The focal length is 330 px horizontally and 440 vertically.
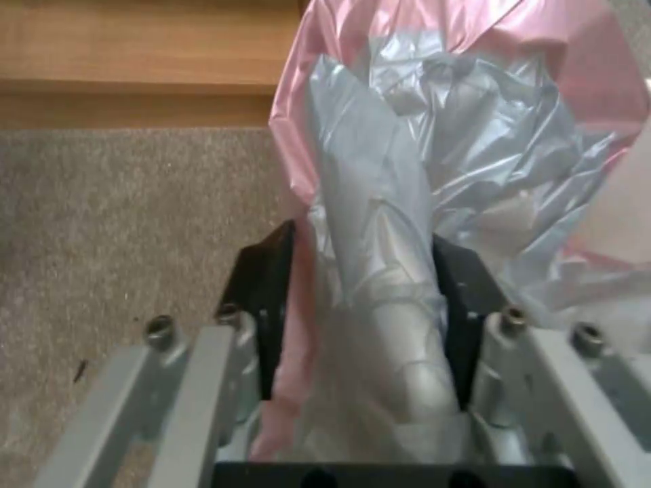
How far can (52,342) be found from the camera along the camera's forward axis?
0.990ft

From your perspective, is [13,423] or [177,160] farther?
[177,160]

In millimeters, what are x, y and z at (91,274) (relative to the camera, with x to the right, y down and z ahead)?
(-232, 24, 323)

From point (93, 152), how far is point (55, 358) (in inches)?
6.28

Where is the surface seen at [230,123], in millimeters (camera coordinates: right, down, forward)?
(-111, -104, 384)

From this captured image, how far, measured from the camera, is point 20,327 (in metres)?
0.300

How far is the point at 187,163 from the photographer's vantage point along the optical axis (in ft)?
1.220

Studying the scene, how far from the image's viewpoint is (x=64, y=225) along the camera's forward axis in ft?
1.073

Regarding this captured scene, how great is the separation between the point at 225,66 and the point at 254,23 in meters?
0.061

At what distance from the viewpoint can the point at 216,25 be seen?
1.175 ft

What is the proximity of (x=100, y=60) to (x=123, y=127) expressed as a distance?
5.6cm

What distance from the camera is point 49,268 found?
0.316 metres

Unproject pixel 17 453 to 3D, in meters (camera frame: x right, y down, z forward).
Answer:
(-0.260, 0.134, 0.274)

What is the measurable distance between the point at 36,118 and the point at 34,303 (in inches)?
5.44

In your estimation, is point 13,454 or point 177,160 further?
point 177,160

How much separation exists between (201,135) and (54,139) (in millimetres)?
146

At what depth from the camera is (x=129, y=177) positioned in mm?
353

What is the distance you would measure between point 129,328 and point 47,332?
69 mm

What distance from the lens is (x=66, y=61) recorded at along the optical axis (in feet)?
1.000

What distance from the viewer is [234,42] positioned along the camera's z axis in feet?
1.161
